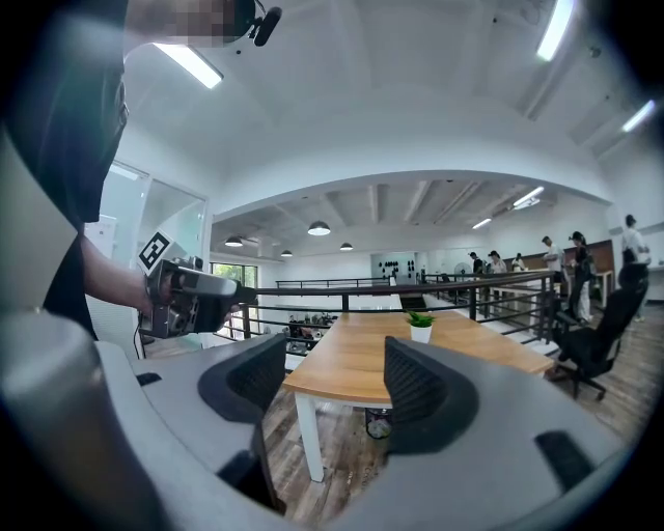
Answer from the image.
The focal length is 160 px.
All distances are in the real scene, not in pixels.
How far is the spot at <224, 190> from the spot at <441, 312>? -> about 336 centimetres
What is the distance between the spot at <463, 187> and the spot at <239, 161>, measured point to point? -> about 567 centimetres
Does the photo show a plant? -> yes
